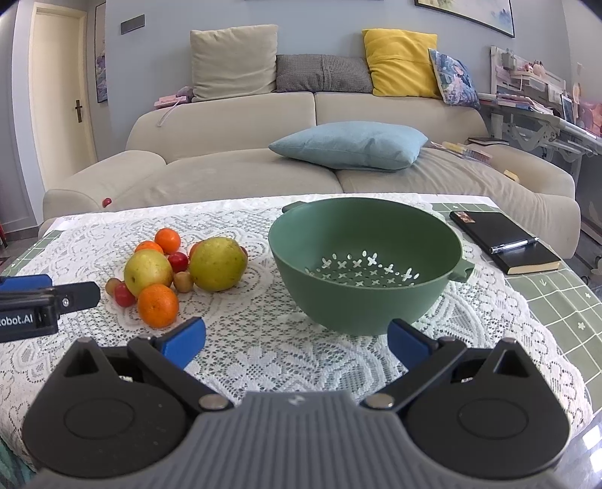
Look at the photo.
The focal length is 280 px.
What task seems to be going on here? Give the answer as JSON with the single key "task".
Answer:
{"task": "putting the fruit into the colander"}
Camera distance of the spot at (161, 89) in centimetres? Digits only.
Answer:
125
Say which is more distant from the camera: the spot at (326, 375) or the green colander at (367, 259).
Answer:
green colander at (367, 259)
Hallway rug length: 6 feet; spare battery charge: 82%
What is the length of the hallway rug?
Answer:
The hallway rug is 6 feet long.
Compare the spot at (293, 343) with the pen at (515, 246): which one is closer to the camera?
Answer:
spot at (293, 343)
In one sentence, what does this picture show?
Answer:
A robot gripper faces a table in a living room, with things laid out on a lace tablecloth and a sofa behind.
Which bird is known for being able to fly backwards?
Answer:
The hummingbird
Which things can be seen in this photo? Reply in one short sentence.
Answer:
There is a green colander, assorted fruit, a black notebook with a pen, a lace tablecloth, a sofa with cushions, a door and gripper parts.
